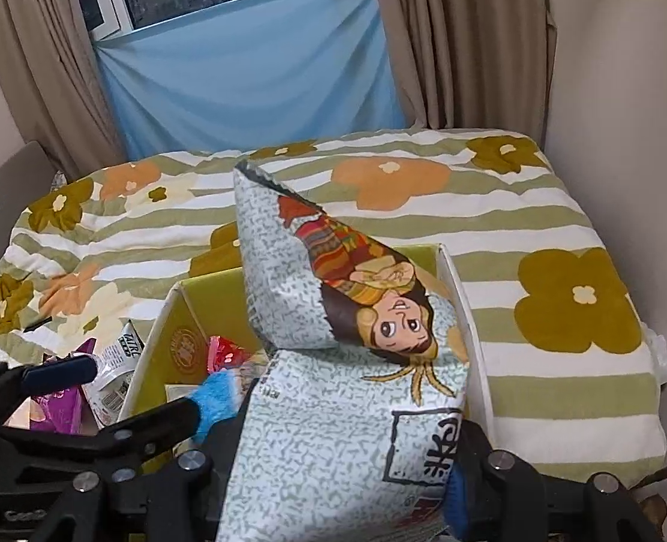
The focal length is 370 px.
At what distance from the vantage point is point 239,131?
1.451 meters

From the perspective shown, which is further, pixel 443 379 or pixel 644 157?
pixel 644 157

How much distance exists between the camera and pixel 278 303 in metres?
0.093

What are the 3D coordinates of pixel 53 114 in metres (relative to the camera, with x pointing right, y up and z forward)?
(-1.192, 0.693, 1.130)

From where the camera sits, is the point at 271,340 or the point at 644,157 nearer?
the point at 271,340

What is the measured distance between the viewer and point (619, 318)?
19.85 inches

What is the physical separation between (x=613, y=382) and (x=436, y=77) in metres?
1.066

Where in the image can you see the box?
[452, 284]

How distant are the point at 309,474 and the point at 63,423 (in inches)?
16.30

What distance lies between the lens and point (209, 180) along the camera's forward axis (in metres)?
1.100

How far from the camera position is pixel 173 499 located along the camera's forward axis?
0.060 metres

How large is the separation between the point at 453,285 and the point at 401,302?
0.173 meters

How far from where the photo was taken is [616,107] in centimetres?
64.3

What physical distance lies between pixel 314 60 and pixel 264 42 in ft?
0.686

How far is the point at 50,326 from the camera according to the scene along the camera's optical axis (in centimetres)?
81.3

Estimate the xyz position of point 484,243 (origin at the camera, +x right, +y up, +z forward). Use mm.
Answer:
(307, 60, 709)

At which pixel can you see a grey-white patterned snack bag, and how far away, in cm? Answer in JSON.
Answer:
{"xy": [336, 420], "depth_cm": 8.2}

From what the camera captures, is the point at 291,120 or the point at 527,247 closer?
the point at 527,247

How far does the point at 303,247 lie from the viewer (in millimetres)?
98
